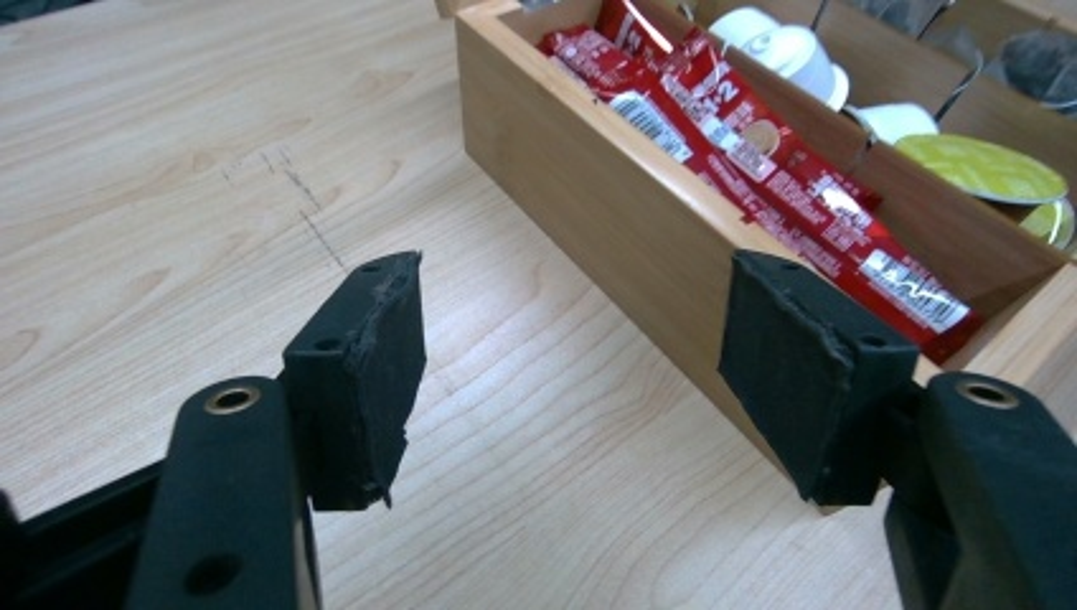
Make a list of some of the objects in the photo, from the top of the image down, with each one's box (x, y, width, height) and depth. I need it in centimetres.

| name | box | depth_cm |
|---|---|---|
| wooden box | [457, 0, 620, 450] | 19.1 |
| red snack packet | [538, 25, 262, 224] | 20.1 |
| red snack packet | [663, 33, 317, 328] | 18.6 |

